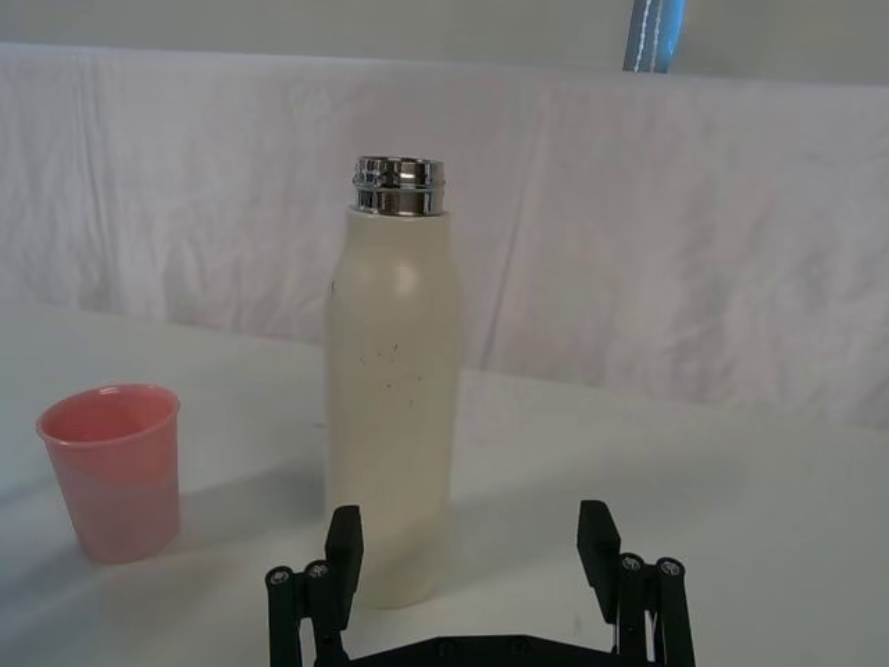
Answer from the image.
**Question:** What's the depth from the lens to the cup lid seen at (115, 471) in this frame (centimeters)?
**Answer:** 28.0 cm.

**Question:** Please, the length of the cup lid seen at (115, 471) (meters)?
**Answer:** 0.100 m.

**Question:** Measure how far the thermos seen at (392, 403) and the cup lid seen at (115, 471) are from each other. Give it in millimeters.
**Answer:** 156 mm.

